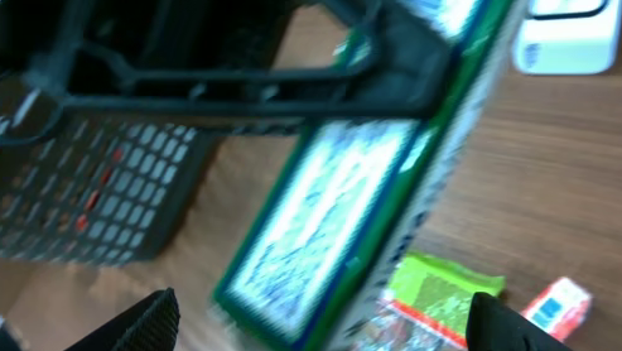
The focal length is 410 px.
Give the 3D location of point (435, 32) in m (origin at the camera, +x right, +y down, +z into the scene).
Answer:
(0.022, -0.025, 0.071)

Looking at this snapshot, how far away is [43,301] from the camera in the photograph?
75.8 centimetres

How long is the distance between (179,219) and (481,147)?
0.457 meters

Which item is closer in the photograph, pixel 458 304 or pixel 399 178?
pixel 399 178

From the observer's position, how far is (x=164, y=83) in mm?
83

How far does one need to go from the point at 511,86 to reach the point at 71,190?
53.8 centimetres

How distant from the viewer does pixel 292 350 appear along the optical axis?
0.080 m

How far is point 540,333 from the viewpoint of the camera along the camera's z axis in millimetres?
70

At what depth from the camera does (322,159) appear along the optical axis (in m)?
0.084

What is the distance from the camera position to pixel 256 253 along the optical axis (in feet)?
0.282

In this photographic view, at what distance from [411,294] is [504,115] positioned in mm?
220

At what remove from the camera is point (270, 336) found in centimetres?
8.1

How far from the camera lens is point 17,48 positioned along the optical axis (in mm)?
91

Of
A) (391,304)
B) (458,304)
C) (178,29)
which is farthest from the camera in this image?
(391,304)

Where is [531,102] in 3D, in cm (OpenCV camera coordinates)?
(24.0, -7.9, 43.4)

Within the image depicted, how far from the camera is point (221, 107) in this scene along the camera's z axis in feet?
0.271

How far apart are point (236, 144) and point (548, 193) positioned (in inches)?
17.29

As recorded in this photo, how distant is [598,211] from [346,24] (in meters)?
0.390

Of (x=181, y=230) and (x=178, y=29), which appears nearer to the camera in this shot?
(x=178, y=29)

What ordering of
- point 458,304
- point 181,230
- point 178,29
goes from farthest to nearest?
point 181,230, point 458,304, point 178,29

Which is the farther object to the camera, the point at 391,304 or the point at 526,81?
the point at 526,81

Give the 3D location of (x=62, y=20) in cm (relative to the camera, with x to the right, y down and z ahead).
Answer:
(-5.4, -3.4, 8.8)

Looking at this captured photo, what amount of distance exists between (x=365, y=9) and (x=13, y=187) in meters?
0.511
